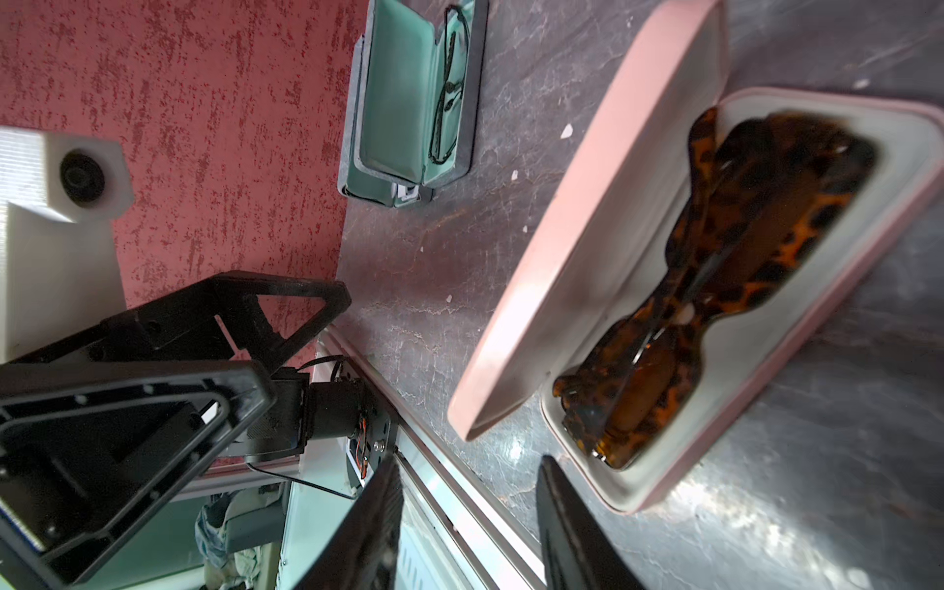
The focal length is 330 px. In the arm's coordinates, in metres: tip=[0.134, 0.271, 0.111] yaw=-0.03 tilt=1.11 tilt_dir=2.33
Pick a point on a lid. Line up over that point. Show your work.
Lid: at (617, 185)
Spot straight below the gripper: (634, 443)
Error right in the image: about 0.036 m (measured parallel to the ground, though from here the point appears left of the landing spot)
Error up in the image: about 0.081 m
Image right, in the arm's axes = (cos(yaw), sin(yaw)) = (cos(-0.03), sin(-0.03)) = (1.000, -0.030)
Image up, in the arm's axes = (-sin(yaw), cos(yaw)) = (0.030, 1.000)
Move = error right * image right + error up * image up = 0.036 * (1.000, -0.030) + 0.081 * (0.030, 1.000) = (0.038, 0.080) m
Target = tip + move = (0.134, 0.271) + (0.038, 0.080) = (0.172, 0.351) m
Length of the move = sqrt(0.038^2 + 0.080^2) = 0.089 m
Lined up already (within 0.02 m)? 0.089 >= 0.02, so no
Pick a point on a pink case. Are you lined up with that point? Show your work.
Pink case: at (660, 80)
Spot straight below the gripper: (634, 443)
Error right in the image: about 0.053 m
Error up in the image: about 0.100 m
Image right, in the arm's axes = (cos(yaw), sin(yaw)) = (cos(-0.03), sin(-0.03)) = (1.000, -0.030)
Image up, in the arm's axes = (-sin(yaw), cos(yaw)) = (0.030, 1.000)
Move = error right * image right + error up * image up = 0.053 * (1.000, -0.030) + 0.100 * (0.030, 1.000) = (0.056, 0.098) m
Target = tip + move = (0.134, 0.271) + (0.056, 0.098) = (0.190, 0.369) m
Length of the move = sqrt(0.056^2 + 0.098^2) = 0.113 m
Lined up (within 0.02 m)? 0.113 >= 0.02, so no
